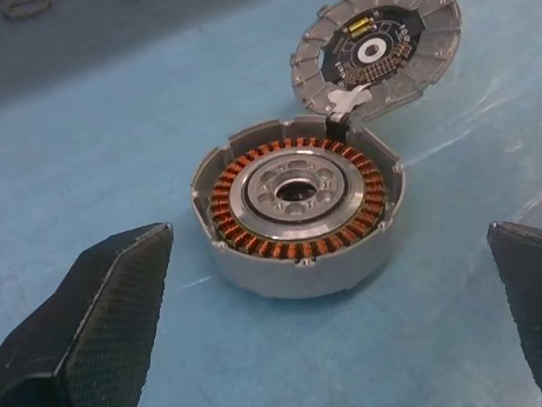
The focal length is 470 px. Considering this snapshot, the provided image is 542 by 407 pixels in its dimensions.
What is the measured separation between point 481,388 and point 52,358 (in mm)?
157

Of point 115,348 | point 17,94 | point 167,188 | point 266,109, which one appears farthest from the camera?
point 17,94

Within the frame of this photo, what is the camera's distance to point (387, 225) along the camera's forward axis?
19.0cm

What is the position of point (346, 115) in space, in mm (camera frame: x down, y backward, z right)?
(-44, -232, 38)

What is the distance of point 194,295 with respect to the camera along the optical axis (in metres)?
0.213

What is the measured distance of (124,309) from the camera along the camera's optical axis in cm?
7.8

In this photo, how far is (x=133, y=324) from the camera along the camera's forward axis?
0.082 m

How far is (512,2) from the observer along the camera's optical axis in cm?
38.6

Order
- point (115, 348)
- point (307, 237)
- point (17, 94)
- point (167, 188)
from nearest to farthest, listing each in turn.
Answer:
point (115, 348) < point (307, 237) < point (167, 188) < point (17, 94)

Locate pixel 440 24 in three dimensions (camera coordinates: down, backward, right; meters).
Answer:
(-0.089, -0.227, 0.084)

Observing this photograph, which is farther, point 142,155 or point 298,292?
point 142,155

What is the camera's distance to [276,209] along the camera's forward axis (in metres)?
0.204

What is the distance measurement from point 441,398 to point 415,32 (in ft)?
0.565

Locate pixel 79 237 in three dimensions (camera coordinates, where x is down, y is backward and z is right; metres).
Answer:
(0.018, -0.247, -0.101)

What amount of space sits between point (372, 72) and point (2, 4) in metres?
0.487

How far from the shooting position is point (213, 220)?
21.1 cm

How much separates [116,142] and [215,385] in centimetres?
18.2

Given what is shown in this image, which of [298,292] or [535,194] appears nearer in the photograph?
[298,292]

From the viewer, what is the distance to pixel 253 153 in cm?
23.4

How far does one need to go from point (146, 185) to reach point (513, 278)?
21.6 centimetres

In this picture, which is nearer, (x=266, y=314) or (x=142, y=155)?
(x=266, y=314)

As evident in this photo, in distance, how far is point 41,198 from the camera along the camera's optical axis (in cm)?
27.3

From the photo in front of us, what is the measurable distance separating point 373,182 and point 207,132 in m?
0.132
